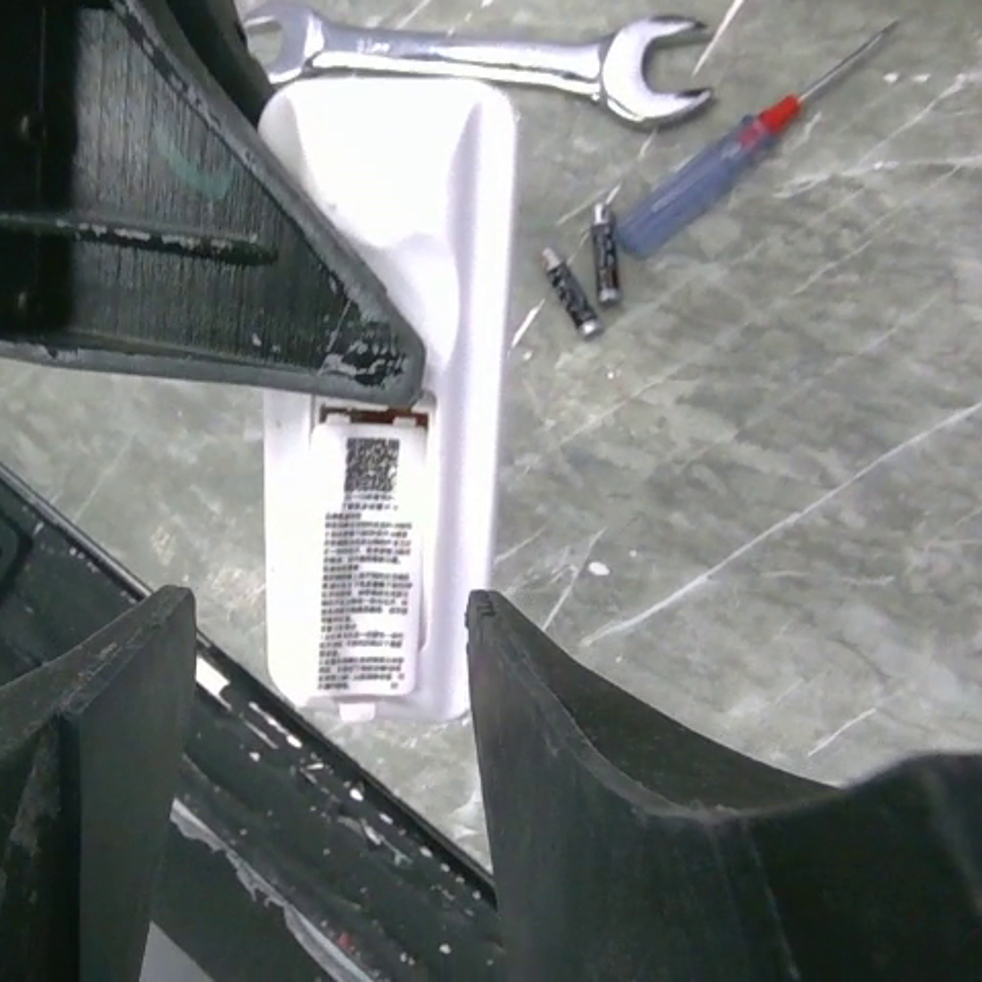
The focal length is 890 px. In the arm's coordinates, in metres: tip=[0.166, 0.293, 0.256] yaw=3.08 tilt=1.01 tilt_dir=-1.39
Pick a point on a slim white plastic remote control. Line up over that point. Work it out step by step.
Slim white plastic remote control: pixel (379, 555)
Spot straight below the gripper: (389, 593)
Offset right in the picture ≈ -0.001 m
Offset up in the picture ≈ 0.008 m
Picture right, in the arm's axes = (cos(yaw), sin(yaw)) = (cos(3.08), sin(3.08)) = (-0.998, 0.062)
Picture up, in the arm's axes = (-sin(yaw), cos(yaw)) = (-0.062, -0.998)
Move = offset right × picture right + offset up × picture up = -0.001 × (-0.998, 0.062) + 0.008 × (-0.062, -0.998) = (0.001, -0.008) m
Goal = tip + move = (0.166, 0.293) + (0.001, -0.008) = (0.167, 0.285) m
Distance to move = √(0.001² + (-0.008)²) = 0.008 m
Lined up to begin with (within 0.02 m)? 0.008 < 0.02, so yes
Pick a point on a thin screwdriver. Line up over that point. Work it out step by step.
Thin screwdriver: pixel (692, 189)
Spot straight below the gripper: (389, 593)
Offset right in the picture ≈ 0.061 m
Offset up in the picture ≈ 0.159 m
Picture right, in the arm's axes = (cos(yaw), sin(yaw)) = (cos(3.08), sin(3.08)) = (-0.998, 0.062)
Picture up, in the arm's axes = (-sin(yaw), cos(yaw)) = (-0.062, -0.998)
Move = offset right × picture right + offset up × picture up = 0.061 × (-0.998, 0.062) + 0.159 × (-0.062, -0.998) = (-0.071, -0.155) m
Goal = tip + move = (0.166, 0.293) + (-0.071, -0.155) = (0.095, 0.138) m
Distance to move = √((-0.071)² + (-0.155)²) = 0.170 m
Lined up to begin with (within 0.02 m)? 0.170 ≥ 0.02, so no
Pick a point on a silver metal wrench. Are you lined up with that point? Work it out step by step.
Silver metal wrench: pixel (479, 50)
Spot straight below the gripper: (389, 593)
Offset right in the picture ≈ -0.027 m (as if seen from straight overhead; perspective puts the point's pixel right of the landing spot)
Offset up in the picture ≈ 0.240 m
Picture right, in the arm's axes = (cos(yaw), sin(yaw)) = (cos(3.08), sin(3.08)) = (-0.998, 0.062)
Picture up, in the arm's axes = (-sin(yaw), cos(yaw)) = (-0.062, -0.998)
Move = offset right × picture right + offset up × picture up = -0.027 × (-0.998, 0.062) + 0.240 × (-0.062, -0.998) = (0.012, -0.241) m
Goal = tip + move = (0.166, 0.293) + (0.012, -0.241) = (0.178, 0.052) m
Distance to move = √(0.012² + (-0.241)²) = 0.241 m
Lined up (within 0.02 m)? 0.241 ≥ 0.02, so no
